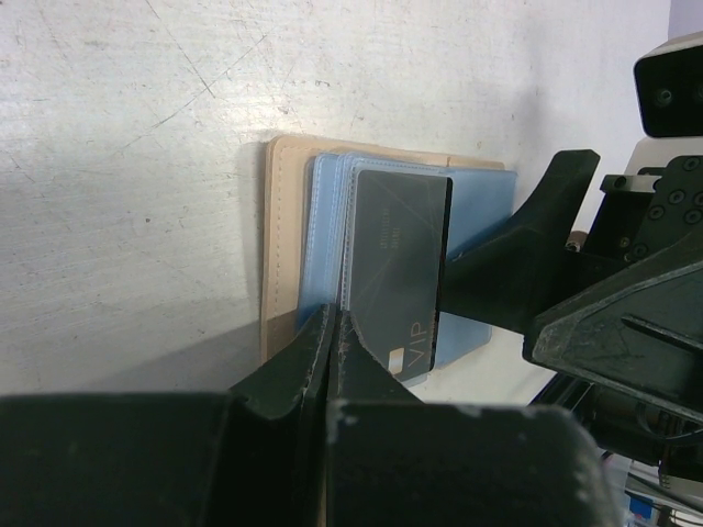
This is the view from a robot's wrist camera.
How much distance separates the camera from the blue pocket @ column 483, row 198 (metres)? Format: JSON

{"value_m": 0.205}

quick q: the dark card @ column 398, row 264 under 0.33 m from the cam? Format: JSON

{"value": true}

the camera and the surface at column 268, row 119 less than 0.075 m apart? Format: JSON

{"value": false}

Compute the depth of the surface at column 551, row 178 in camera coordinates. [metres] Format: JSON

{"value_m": 0.223}

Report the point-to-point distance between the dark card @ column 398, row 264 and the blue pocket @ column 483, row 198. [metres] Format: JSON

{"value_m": 0.068}

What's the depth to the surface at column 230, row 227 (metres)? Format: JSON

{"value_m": 0.127}

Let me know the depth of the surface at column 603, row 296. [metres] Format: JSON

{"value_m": 0.134}

